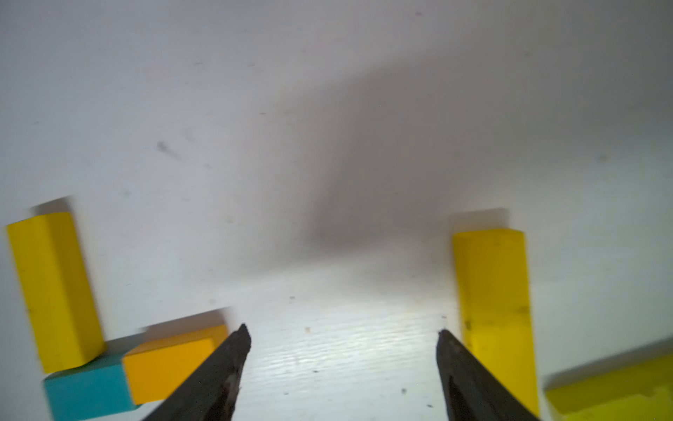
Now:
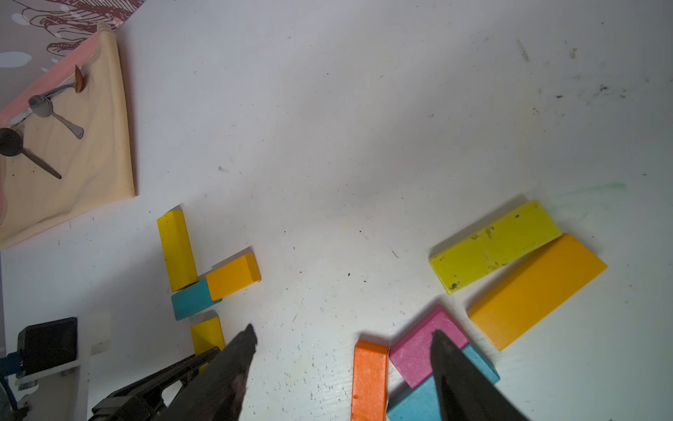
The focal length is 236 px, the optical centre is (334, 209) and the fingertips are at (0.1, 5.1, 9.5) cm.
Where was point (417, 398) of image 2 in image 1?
out of view
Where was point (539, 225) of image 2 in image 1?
out of view
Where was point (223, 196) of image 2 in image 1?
[167, 204]
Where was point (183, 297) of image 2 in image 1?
[70, 391]
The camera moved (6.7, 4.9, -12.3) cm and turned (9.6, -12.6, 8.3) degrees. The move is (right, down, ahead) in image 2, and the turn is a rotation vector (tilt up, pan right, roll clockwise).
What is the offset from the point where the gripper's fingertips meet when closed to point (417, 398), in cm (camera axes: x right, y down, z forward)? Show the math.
In image 1: out of view, so can't triangulate
Estimated depth ≈ 19.2 cm
Right of the camera ≈ 6.7 cm
Down from the camera ≈ 14.4 cm
From the fingertips = (right, down, depth) - fingertips = (6.7, 14.4, 19.2) - (0.1, 5.1, 9.5) = (6.6, 9.3, 9.7) cm
Is that point where the fingertips would close? no
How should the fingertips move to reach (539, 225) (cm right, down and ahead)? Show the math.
In image 1: out of view, so can't triangulate
Estimated depth ≈ 17.5 cm
Right of the camera = (x - centre x) × depth / focal length = (539 - 334) × 17.5 / 236 = 15.2 cm
Down from the camera = (y - centre y) × depth / focal length = (225 - 209) × 17.5 / 236 = 1.2 cm
From the fingertips = (right, down, depth) - fingertips = (15.2, 1.2, 17.5) - (0.1, 5.1, 9.5) = (15.1, -3.9, 8.0) cm
Is that point where the fingertips would close? no
